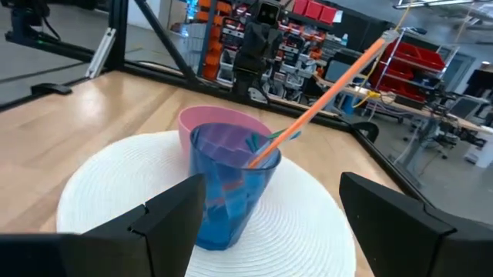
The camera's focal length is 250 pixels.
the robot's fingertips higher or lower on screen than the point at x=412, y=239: higher
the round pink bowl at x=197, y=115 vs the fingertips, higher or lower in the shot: higher
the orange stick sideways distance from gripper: right: 102 mm
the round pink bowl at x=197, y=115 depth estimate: 418 mm
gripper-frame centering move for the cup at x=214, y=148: left: 48 mm, down: 51 mm
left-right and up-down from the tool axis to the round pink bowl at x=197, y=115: left: 96 mm, down: 53 mm
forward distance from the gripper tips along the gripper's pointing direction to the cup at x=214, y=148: 159 mm
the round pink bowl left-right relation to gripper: left
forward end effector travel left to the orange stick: 151 mm
